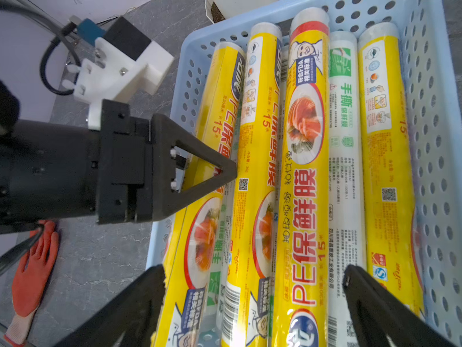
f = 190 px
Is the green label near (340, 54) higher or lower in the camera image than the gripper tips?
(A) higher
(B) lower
(A) higher
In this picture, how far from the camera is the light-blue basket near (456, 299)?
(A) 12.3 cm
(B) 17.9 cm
(A) 12.3 cm
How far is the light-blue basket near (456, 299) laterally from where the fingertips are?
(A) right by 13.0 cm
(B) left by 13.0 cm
(A) right by 13.0 cm
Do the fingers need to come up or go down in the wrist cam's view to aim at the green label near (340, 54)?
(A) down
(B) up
(B) up
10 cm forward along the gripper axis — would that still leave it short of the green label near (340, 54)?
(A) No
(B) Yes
(B) Yes
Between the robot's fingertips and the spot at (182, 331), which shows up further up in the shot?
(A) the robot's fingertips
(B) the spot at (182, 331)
(A) the robot's fingertips
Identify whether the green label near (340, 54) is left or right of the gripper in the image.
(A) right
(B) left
(A) right
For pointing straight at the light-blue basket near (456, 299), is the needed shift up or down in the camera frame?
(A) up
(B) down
(B) down
